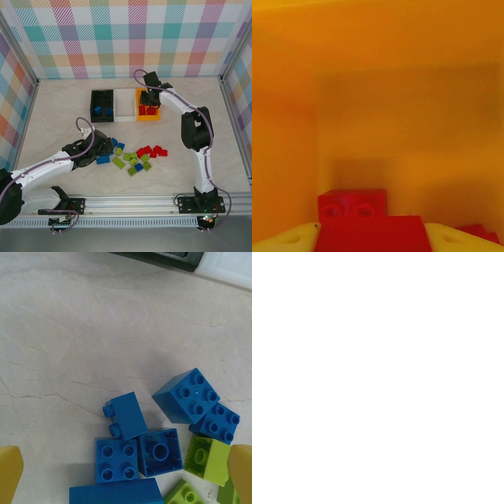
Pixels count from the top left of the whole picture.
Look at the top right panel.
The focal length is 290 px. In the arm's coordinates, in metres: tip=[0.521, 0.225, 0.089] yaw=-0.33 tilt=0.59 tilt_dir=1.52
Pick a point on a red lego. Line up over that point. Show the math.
Red lego: at (371, 248)
Going straight down, the gripper lands at: (372, 239)
Offset right in the picture ≈ 0.003 m
Offset up in the picture ≈ 0.003 m
Picture right, in the arm's axes = (cos(yaw), sin(yaw)) = (cos(-0.33), sin(-0.33)) = (0.946, -0.324)
Picture up, in the arm's axes = (-sin(yaw), cos(yaw)) = (0.324, 0.946)
Move = offset right · picture right + offset up · picture up = 0.003 · (0.946, -0.324) + 0.003 · (0.324, 0.946) = (0.004, 0.002) m
Goal = tip + move = (0.521, 0.225) + (0.004, 0.002) = (0.525, 0.227) m
Distance to move = √(0.004² + 0.002²) = 0.004 m
Lined up to begin with (within 0.02 m)? 0.004 < 0.02, so yes
